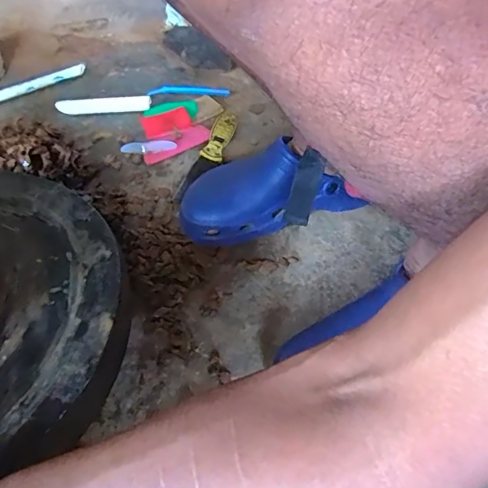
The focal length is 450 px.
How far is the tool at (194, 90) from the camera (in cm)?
76.5
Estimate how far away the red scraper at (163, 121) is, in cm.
69.9
